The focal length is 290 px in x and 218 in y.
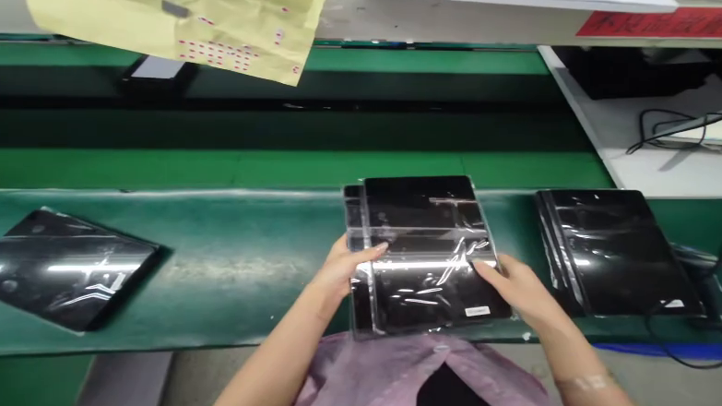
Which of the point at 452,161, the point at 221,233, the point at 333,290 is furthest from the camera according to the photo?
the point at 452,161

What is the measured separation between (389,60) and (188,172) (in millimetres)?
677

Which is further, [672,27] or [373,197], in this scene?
[373,197]

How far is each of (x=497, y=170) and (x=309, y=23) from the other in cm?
56.6

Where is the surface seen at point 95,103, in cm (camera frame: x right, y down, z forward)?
(-74.1, -36.9, 82.5)

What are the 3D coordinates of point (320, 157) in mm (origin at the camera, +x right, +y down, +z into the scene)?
(-94, -142, 686)

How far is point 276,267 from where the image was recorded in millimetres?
563

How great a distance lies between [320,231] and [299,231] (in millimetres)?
41

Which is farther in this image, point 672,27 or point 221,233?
point 221,233

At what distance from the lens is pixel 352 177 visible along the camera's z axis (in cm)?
64.8

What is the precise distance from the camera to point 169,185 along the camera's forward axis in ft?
2.076

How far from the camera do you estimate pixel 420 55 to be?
822 millimetres

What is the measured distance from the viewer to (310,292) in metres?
0.382

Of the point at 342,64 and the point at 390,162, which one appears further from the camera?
the point at 342,64

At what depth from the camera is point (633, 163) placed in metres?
0.620

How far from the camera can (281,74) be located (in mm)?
261

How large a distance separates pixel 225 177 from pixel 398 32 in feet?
1.771

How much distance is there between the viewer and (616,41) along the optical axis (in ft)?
0.696

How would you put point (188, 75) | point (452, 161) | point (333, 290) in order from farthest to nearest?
point (188, 75)
point (452, 161)
point (333, 290)

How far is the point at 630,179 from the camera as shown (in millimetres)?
620

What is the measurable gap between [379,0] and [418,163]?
50.0 cm

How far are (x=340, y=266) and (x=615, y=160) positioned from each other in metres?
0.689

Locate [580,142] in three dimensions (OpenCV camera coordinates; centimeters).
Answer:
(59.3, -21.5, 73.1)
